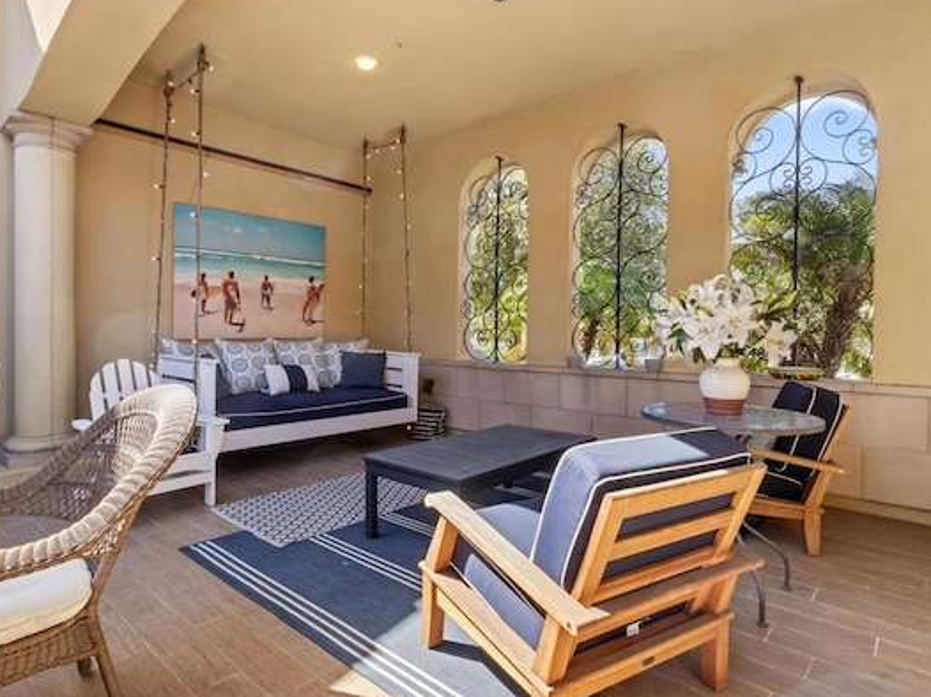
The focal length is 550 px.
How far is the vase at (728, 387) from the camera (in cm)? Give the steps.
Edges: (724, 358), (724, 416)
True size ≈ 27.2 cm
Size in the image = 416 - 358 = 58 px
Distance = focal length · true size / size in the image = 550 · 27.2 / 58 = 257.9 cm
